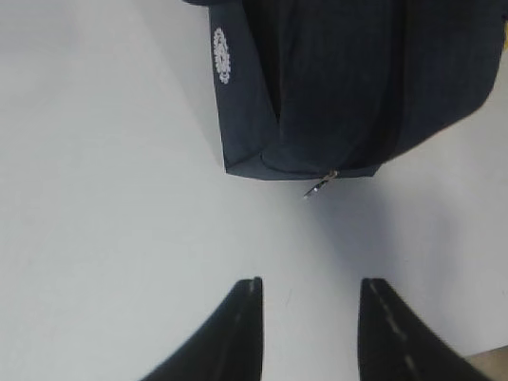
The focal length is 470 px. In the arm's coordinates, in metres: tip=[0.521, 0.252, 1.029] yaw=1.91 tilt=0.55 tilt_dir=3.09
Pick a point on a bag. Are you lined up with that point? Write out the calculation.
Bag: pixel (343, 71)
Spot straight below the gripper: (238, 279)
Error right in the picture ~ 0.028 m
Error up in the picture ~ 0.096 m
Picture right, in the arm's axes = (cos(yaw), sin(yaw)) = (cos(1.91), sin(1.91)) = (-0.333, 0.943)
Picture up, in the arm's axes = (-sin(yaw), cos(yaw)) = (-0.943, -0.333)
Move = error right * picture right + error up * picture up = 0.028 * (-0.333, 0.943) + 0.096 * (-0.943, -0.333) = (-0.100, -0.006) m
Goal = tip + move = (0.521, 0.252) + (-0.100, -0.006) = (0.421, 0.246) m
Length of the move = sqrt((-0.100)**2 + (-0.006)**2) = 0.100 m
Lined up (within 0.02 m)? 0.100 >= 0.02, so no
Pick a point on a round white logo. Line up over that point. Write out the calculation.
Round white logo: pixel (220, 46)
Spot straight below the gripper: (238, 279)
Error right in the picture ~ -0.020 m
Error up in the picture ~ 0.153 m
Picture right, in the arm's axes = (cos(yaw), sin(yaw)) = (cos(1.91), sin(1.91)) = (-0.333, 0.943)
Picture up, in the arm's axes = (-sin(yaw), cos(yaw)) = (-0.943, -0.333)
Move = error right * picture right + error up * picture up = -0.020 * (-0.333, 0.943) + 0.153 * (-0.943, -0.333) = (-0.138, -0.070) m
Goal = tip + move = (0.521, 0.252) + (-0.138, -0.070) = (0.383, 0.182) m
Length of the move = sqrt((-0.138)**2 + (-0.070)**2) = 0.155 m
Lined up already (within 0.02 m)? 0.155 >= 0.02, so no
